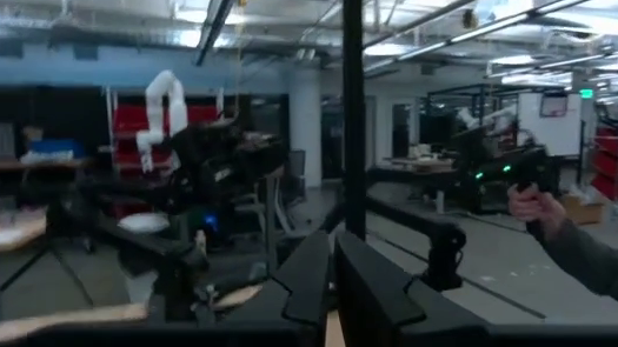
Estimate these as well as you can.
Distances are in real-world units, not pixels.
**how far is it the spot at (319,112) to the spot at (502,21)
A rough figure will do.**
Straight line: 2.5 metres.

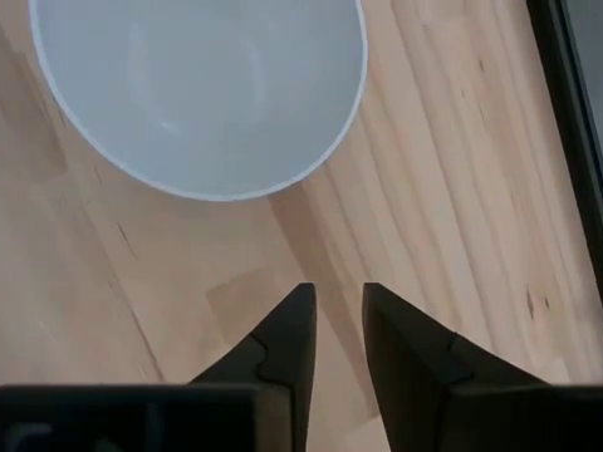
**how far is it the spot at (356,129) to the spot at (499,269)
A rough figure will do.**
Straight line: 0.2 metres.

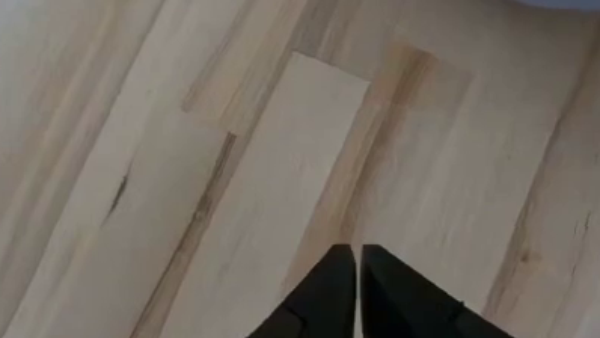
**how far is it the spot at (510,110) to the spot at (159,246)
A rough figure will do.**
Straight line: 0.2 metres.

